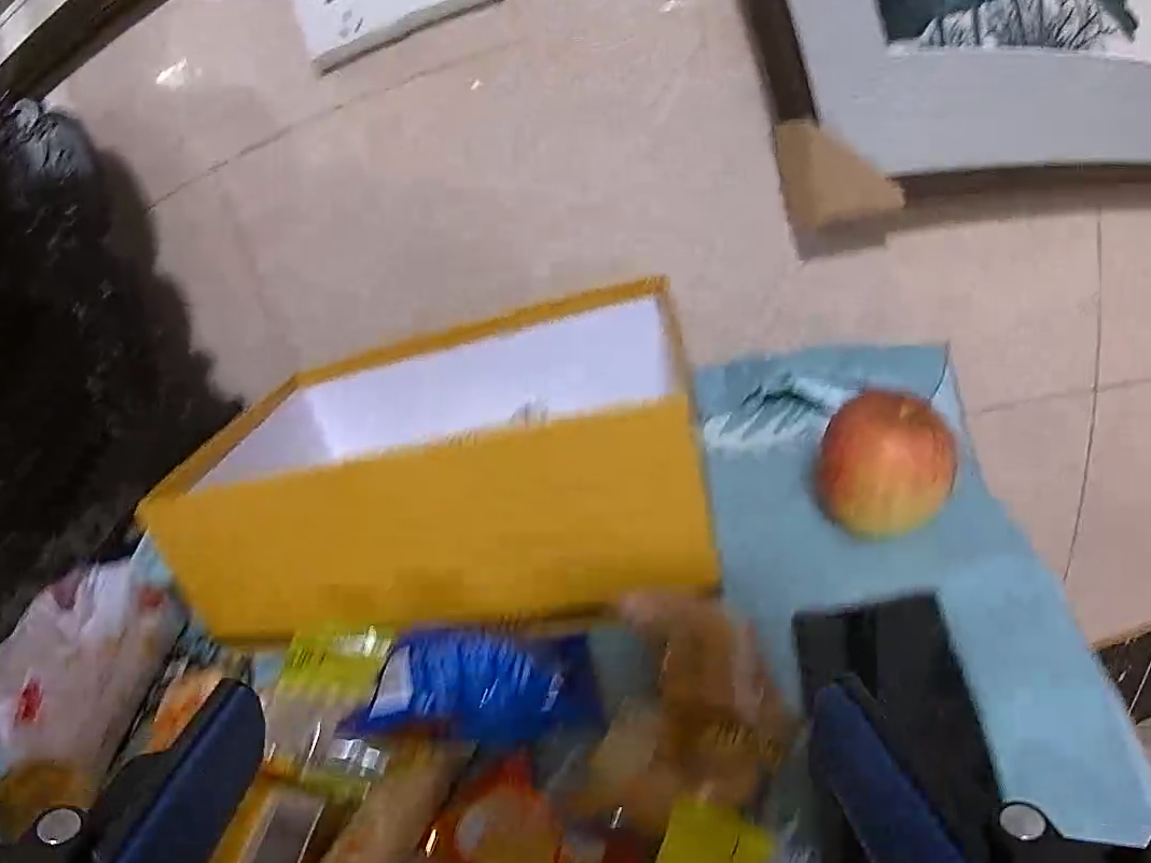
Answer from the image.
Find an apple and give the pixel.
(885, 463)
Where in the image can you see the blue packet?
(485, 679)
